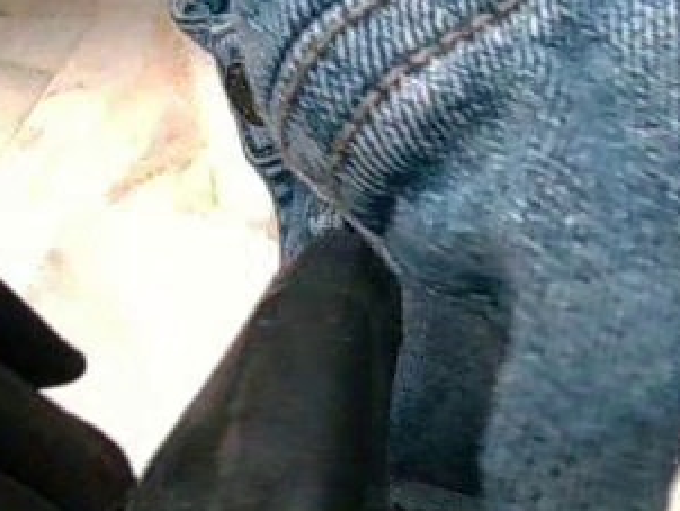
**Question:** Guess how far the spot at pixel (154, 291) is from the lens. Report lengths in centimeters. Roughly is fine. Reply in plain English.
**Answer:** Somewhere near 85 centimeters.

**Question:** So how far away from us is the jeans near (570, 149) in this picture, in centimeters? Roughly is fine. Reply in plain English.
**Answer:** It's about 7 centimeters away.

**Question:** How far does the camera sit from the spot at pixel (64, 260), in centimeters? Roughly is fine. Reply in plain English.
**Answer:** About 87 centimeters from the camera.

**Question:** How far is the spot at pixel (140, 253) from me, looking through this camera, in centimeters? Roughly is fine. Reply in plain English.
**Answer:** Around 87 centimeters.

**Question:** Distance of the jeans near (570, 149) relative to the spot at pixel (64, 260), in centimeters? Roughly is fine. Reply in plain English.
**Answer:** Around 85 centimeters.

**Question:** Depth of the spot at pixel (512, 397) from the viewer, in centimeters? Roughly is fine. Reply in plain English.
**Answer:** 7 centimeters.

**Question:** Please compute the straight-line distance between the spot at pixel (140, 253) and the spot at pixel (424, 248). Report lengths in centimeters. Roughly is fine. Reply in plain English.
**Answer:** Somewhere around 82 centimeters.

